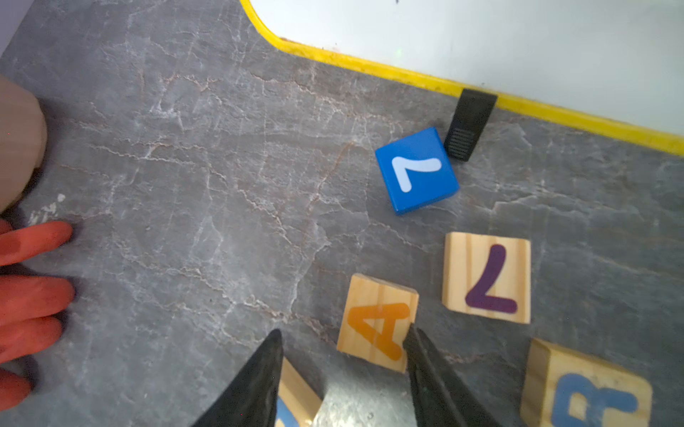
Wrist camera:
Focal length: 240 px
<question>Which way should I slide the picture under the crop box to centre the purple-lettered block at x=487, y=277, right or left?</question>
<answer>Left.</answer>
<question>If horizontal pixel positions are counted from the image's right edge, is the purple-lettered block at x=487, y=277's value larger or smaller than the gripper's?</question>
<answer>Smaller.</answer>
